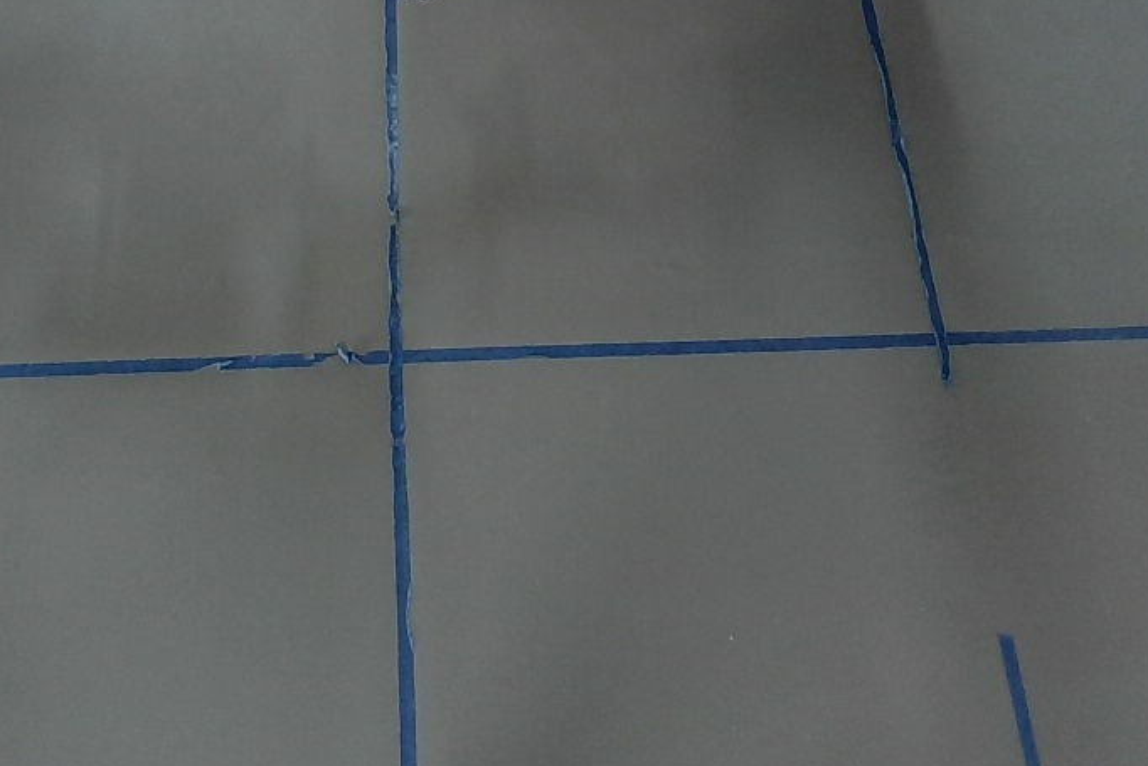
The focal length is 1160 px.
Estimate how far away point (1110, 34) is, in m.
0.98
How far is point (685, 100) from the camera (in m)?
0.94
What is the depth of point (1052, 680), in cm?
76.1
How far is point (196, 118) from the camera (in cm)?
91.0
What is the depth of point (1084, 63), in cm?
96.6
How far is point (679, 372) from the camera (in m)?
0.84
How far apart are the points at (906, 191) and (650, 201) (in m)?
0.20
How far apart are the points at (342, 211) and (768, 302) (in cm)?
32.6
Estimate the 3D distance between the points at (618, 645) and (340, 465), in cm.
22.0
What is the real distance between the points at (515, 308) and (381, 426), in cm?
13.1
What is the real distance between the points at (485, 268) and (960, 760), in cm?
44.7
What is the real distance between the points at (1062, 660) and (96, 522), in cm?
65.0
